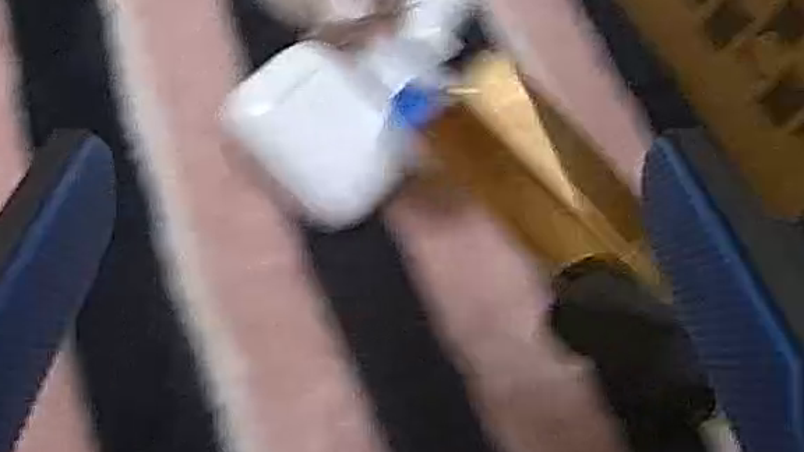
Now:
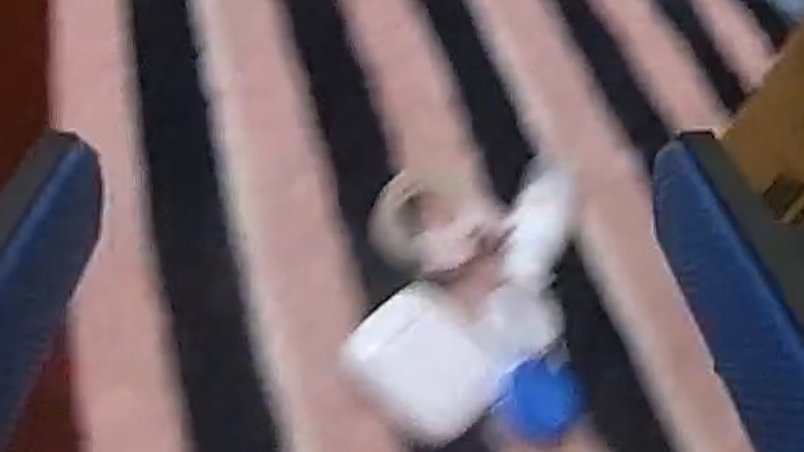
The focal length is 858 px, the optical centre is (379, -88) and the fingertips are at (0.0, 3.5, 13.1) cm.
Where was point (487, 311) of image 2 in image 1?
[387, 75]
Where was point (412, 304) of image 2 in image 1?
[301, 62]
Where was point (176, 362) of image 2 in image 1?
[27, 122]
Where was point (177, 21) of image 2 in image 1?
out of view
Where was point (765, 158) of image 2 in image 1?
out of view
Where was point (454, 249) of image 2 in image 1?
[348, 4]
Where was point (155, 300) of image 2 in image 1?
[4, 52]
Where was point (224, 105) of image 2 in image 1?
out of view
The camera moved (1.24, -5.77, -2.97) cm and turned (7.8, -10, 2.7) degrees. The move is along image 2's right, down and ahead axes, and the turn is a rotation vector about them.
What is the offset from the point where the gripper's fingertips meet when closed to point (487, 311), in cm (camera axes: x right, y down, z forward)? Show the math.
Same point in image 1: (387, 75)
Lens distortion: too large to triangulate
Depth by eye ≈ 27.5 cm
Right of the camera ≈ 3.8 cm
Down from the camera ≈ 14.0 cm
From the fingertips = (right, down, depth) - fingertips = (3.8, 14.0, 27.5) - (0.0, 3.5, 13.1) = (3.8, 10.5, 14.4) cm
Between the fingers? no
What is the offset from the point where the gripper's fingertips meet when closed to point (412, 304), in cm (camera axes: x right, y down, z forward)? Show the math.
Same point in image 1: (301, 62)
Lens distortion: too large to triangulate
Depth by eye ≈ 26.9 cm
Right of the camera ≈ 1.1 cm
Down from the camera ≈ 13.3 cm
From the fingertips = (right, down, depth) - fingertips = (1.1, 13.3, 26.9) - (0.0, 3.5, 13.1) = (1.1, 9.8, 13.8) cm
Between the fingers? no
